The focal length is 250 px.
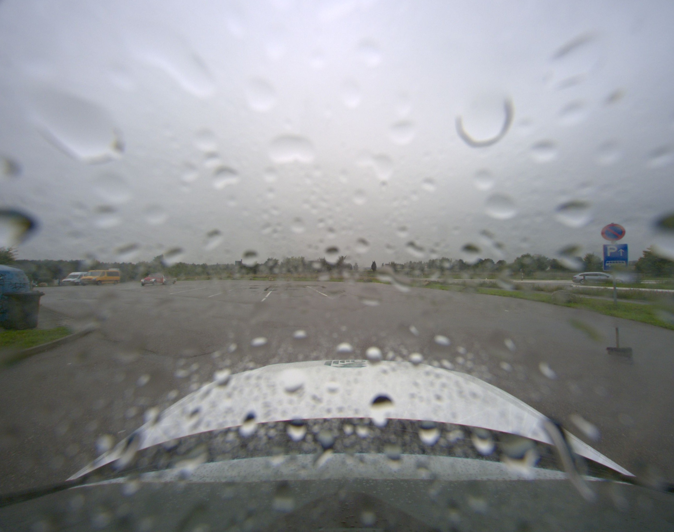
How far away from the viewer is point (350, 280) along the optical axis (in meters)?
37.5

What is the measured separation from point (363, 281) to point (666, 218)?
2722 cm

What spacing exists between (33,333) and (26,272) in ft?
9.78

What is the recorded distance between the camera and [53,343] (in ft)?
17.0

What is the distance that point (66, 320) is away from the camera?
7.56m

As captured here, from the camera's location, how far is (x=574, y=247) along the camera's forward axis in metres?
9.13

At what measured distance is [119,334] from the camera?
6.33 metres

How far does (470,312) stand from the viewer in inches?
331

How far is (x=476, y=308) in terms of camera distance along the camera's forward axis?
9.18 m

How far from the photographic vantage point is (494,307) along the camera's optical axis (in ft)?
30.4

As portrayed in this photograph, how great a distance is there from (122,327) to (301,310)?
5.29 meters

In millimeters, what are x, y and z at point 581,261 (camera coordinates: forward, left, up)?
(9075, -8610, 115)

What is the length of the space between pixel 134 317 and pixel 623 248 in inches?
652

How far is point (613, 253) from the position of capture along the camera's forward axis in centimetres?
854

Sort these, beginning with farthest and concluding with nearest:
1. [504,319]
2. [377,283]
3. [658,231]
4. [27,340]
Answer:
1. [377,283]
2. [658,231]
3. [504,319]
4. [27,340]

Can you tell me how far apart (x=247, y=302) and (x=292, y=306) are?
338cm

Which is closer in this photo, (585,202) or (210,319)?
(210,319)

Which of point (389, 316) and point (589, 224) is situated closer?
point (389, 316)

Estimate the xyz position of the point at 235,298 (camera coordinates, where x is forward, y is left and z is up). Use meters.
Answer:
(14.87, 6.25, -1.95)

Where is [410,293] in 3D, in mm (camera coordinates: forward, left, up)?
(15846, -4319, -1774)

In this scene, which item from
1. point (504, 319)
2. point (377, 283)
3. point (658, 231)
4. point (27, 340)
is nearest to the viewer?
point (27, 340)

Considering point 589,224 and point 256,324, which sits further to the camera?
point 589,224

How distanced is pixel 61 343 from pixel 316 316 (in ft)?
19.3
